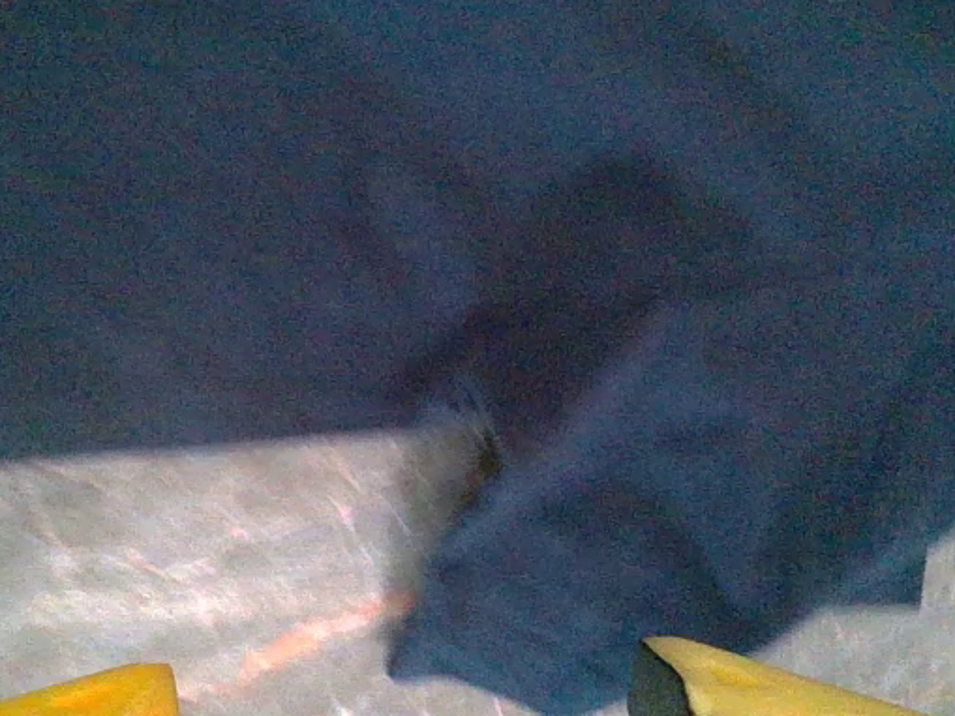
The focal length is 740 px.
<question>Looking at this frame, how far are the fingertips from the navy cloth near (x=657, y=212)?
Options: 7.9 cm | 3.0 cm | 12.8 cm | 4.8 cm</question>
<answer>12.8 cm</answer>
